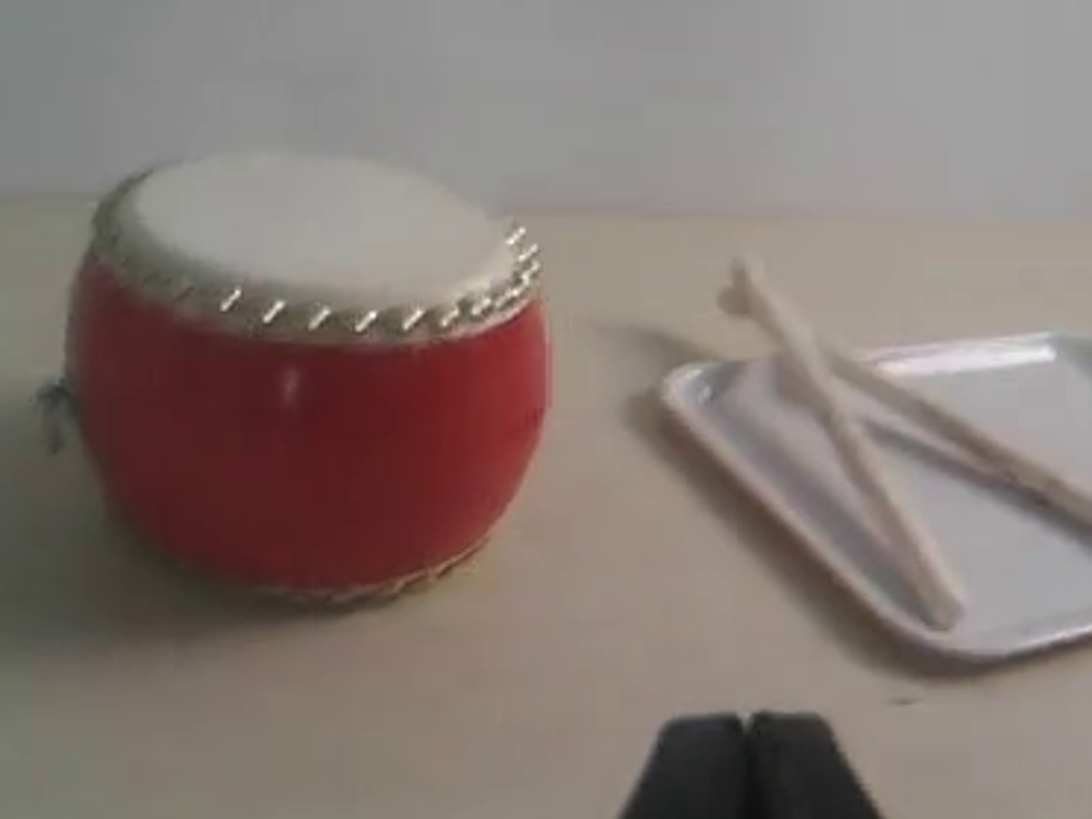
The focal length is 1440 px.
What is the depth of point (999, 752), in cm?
43.6
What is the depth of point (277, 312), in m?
0.376
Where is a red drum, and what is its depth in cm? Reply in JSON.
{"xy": [309, 339], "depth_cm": 37.6}
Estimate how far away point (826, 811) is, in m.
0.098
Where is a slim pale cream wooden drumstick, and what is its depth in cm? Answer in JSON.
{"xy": [752, 297], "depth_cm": 62.9}
